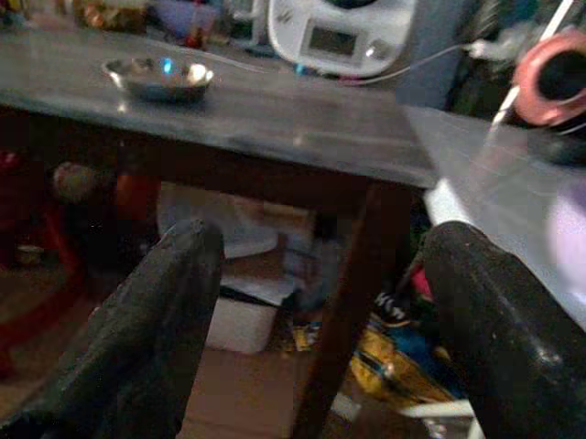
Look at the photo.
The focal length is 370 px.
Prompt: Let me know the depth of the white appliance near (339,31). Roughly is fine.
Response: 28 in

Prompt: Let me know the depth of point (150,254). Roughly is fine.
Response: 3 in

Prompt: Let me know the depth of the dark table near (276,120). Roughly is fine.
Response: 18 in

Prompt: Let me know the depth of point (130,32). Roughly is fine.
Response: 30 in

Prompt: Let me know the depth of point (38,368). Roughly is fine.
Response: 33 in

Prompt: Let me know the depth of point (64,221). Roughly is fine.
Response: 34 in

